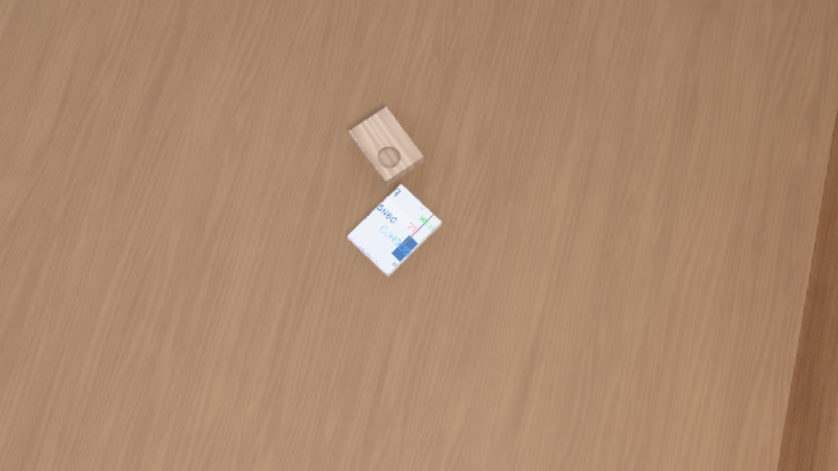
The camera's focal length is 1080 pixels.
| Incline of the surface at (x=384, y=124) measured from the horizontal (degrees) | 0 deg |
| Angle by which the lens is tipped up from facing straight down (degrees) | 15 deg |
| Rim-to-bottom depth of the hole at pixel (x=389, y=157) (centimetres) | 1.0 cm |
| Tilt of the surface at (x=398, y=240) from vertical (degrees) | 90 deg |
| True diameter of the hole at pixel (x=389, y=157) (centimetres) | 2.4 cm |
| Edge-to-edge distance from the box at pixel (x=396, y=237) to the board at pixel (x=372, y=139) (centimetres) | 0.8 cm |
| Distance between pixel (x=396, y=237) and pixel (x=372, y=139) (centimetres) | 10.7 cm |
